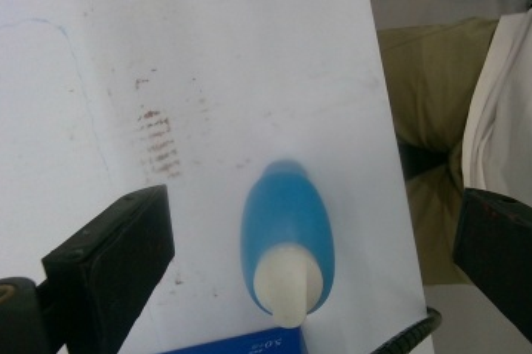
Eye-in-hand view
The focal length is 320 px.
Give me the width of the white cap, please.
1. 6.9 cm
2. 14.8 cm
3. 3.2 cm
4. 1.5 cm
3
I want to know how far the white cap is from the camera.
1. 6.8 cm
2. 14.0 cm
2
